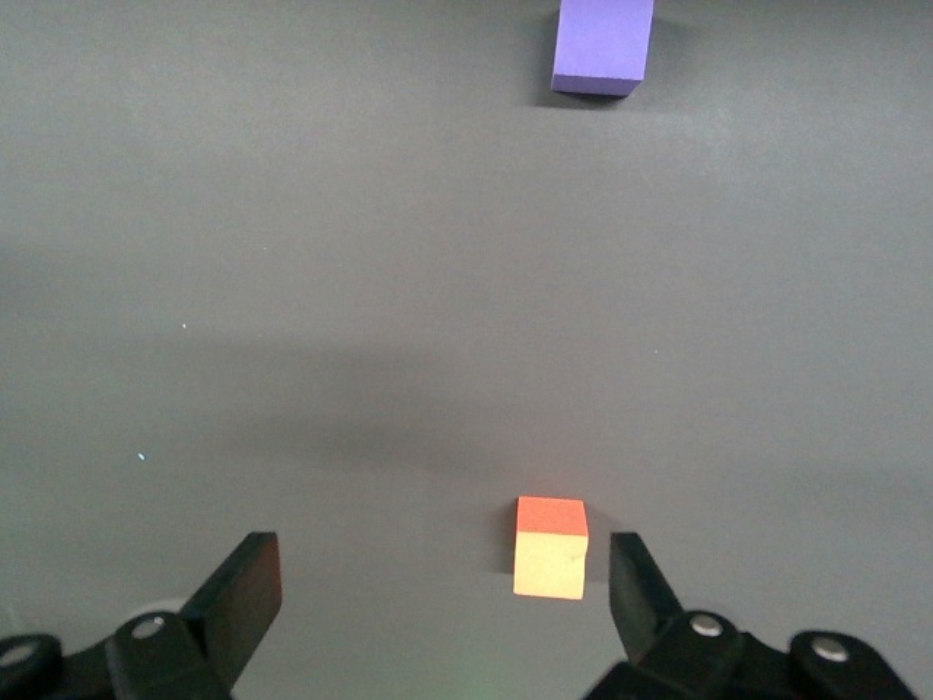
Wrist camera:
[request] Looking at the orange block @ (550, 547), how wide is it, in centimeters? No need to be exact.
[reply] 6 centimetres.
[request] how long the orange block @ (550, 547) is, in centimeters? No need to be exact.
[reply] 8 centimetres.
[request] which one is more distant the purple block @ (599, 44) or the orange block @ (550, 547)
[reply] The orange block.
